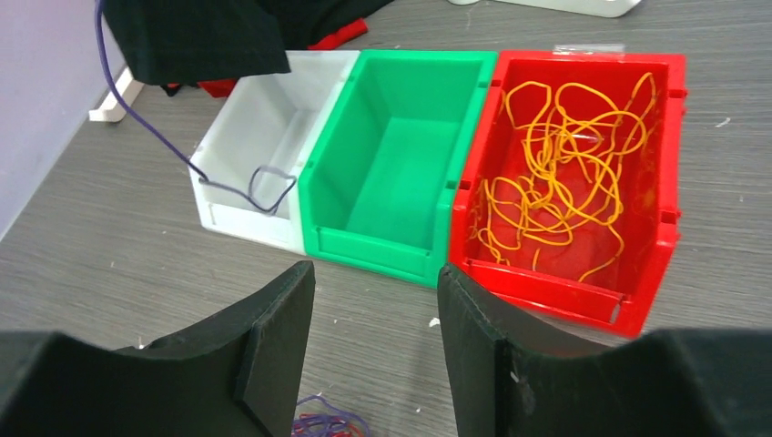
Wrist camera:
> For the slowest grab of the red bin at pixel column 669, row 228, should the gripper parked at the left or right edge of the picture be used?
left
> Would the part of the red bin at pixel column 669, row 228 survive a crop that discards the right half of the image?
no
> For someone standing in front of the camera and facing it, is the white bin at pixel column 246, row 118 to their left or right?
right
